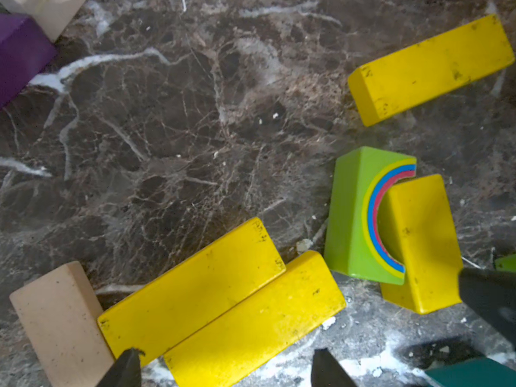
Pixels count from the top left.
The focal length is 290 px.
how to center the jaws on the green block @ <370, 168>? left or right, up or down, how much
(Unit: cm)
6.9 centimetres to the right; 3.9 centimetres up
Is the yellow bar @ <267, 323> within a radius of 10 centimetres around the gripper fingertips? Write 1 for yes and 0 for no.
1
Find the depth of the green block @ <370, 168>. (Unit: cm)
13.7 centimetres
